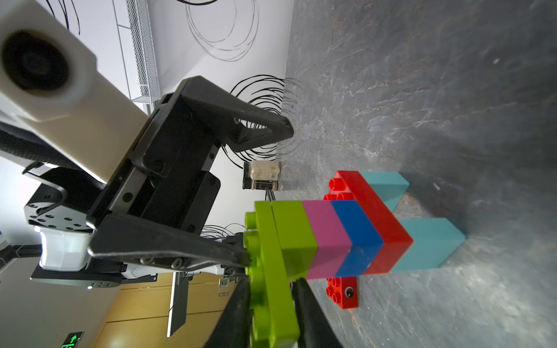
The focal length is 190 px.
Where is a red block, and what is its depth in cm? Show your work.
Position in the image: (343, 286)
Edges: (326, 293), (357, 292)
Span in the image = sqrt((357 - 326)^2 + (293 - 292)^2) = 31 px
Physical span: about 3.4 cm
Distance from the camera = focal length * physical span / span in the image = 190 * 3.4 / 31 = 20.8 cm
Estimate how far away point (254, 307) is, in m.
0.077
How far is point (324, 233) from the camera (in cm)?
10.2
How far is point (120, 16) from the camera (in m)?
0.487
